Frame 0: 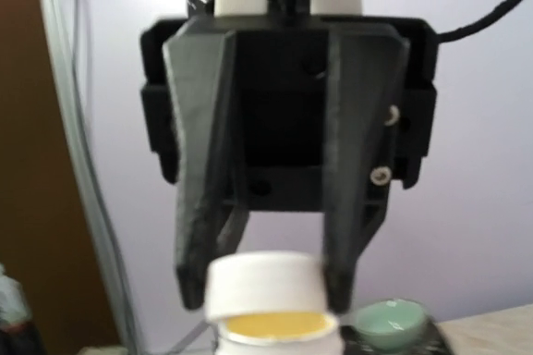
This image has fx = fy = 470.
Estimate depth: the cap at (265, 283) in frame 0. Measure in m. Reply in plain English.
The depth is 0.086 m.
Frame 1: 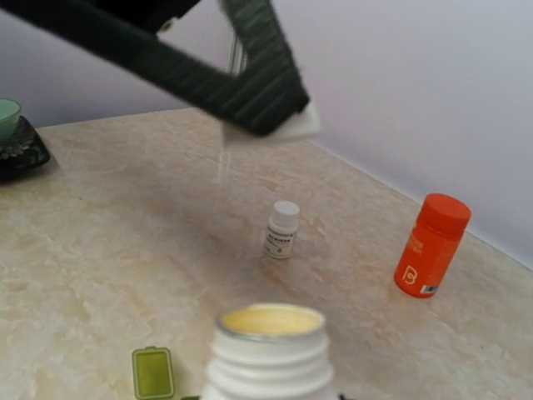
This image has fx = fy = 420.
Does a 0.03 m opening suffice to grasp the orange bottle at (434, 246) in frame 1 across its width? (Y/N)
N
